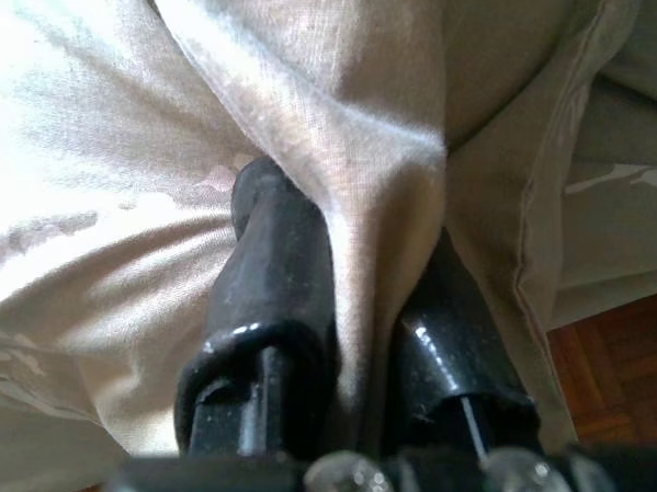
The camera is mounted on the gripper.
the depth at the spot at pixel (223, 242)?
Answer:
Approximately 9.6cm.
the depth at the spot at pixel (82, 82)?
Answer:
Approximately 9.1cm.
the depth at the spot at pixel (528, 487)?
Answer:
Approximately 5.3cm.
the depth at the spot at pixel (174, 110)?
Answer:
Approximately 9.1cm.
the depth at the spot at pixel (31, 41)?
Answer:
Approximately 9.1cm.
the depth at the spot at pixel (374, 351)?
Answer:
Approximately 5.9cm.
